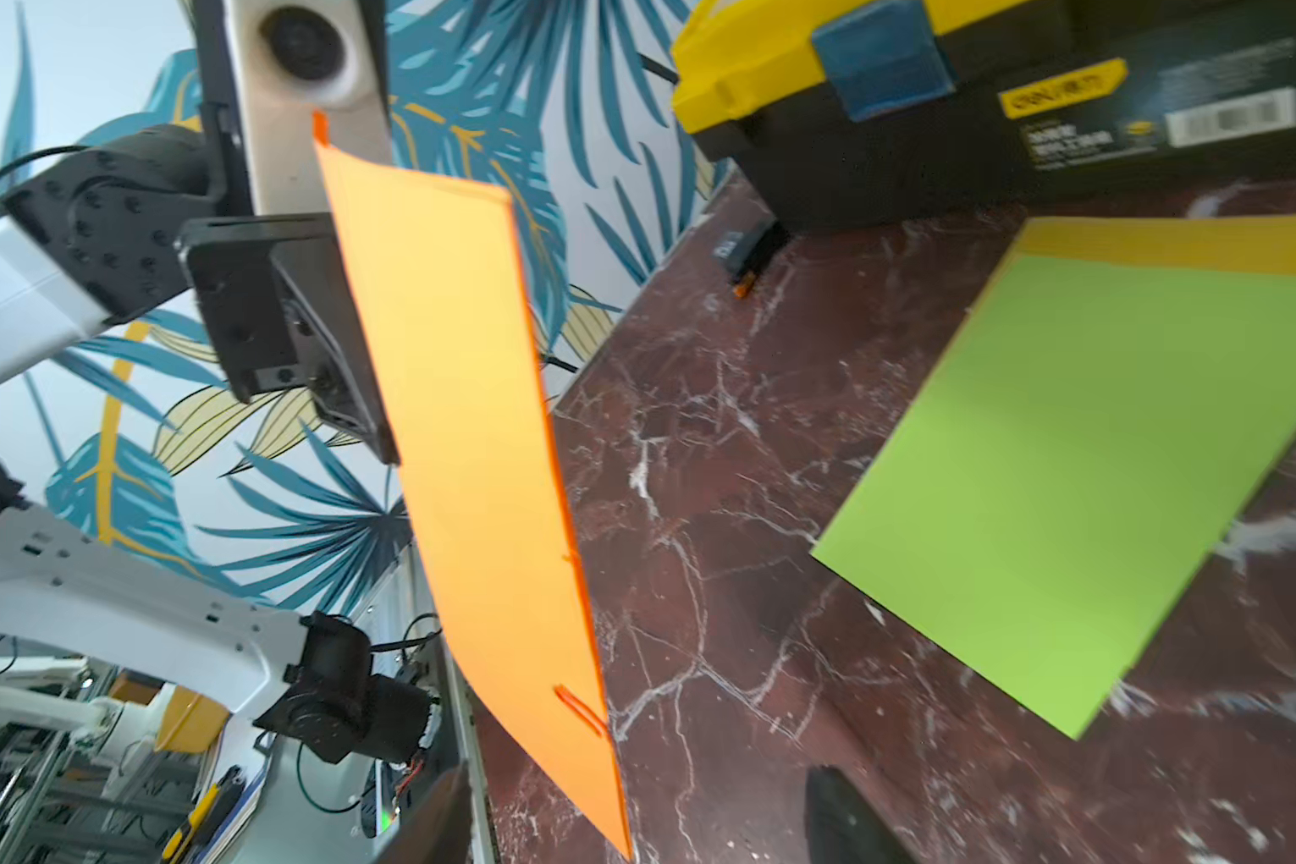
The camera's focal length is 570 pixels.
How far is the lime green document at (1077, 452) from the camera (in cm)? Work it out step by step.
Actual size ≈ 20.9 cm
Edges: (941, 645), (1206, 271)
Size in the image = sqrt((1206 - 941)^2 + (645 - 271)^2) = 458 px
Distance from the camera = focal length * actual size / size in the image = 570 * 20.9 / 458 = 26.0 cm
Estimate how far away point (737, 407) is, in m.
0.462
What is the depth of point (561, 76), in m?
0.638
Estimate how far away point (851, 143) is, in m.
0.381
